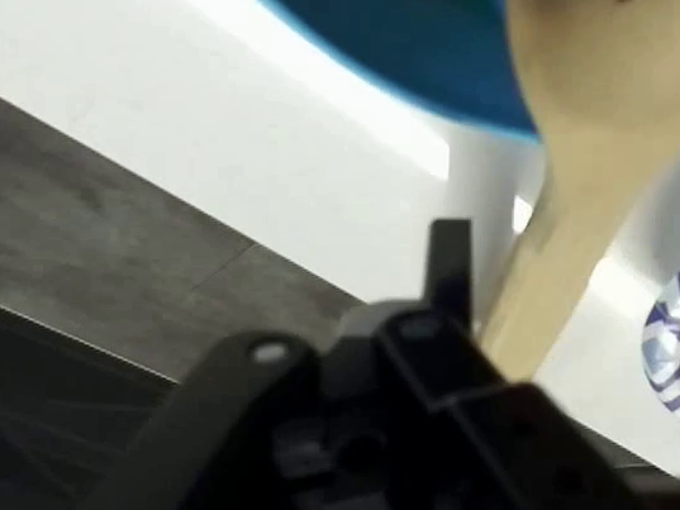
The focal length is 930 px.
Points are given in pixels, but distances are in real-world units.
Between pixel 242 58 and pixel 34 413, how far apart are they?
6.061 ft

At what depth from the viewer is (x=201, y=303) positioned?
170.7cm

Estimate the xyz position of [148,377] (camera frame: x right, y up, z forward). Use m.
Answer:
(-0.362, -0.234, 1.878)

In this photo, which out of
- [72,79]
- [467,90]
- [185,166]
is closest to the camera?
[467,90]

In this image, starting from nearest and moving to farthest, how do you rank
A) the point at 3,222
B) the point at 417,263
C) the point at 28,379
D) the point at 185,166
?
1. the point at 185,166
2. the point at 417,263
3. the point at 3,222
4. the point at 28,379

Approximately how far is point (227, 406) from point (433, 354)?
26mm

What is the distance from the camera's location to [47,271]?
1.635m

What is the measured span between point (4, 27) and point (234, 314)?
4.995ft

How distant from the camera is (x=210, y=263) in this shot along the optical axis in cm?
162.4

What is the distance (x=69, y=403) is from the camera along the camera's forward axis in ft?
6.324

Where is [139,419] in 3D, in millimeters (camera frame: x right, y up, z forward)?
(-398, -331, 1982)

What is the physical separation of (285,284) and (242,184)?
1.406m

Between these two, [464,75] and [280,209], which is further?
[280,209]

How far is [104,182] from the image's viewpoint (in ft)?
4.857

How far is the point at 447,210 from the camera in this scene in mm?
274

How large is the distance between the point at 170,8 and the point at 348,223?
8.6cm

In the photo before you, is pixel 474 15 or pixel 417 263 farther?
pixel 417 263

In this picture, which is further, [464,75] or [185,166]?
[185,166]

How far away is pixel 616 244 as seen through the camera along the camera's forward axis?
0.286 meters

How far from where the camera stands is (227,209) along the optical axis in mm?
273

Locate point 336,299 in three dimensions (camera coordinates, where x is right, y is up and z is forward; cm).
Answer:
(-0.4, -7.9, 170.8)

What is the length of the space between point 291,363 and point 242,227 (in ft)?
0.546

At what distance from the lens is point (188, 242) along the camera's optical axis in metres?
1.584
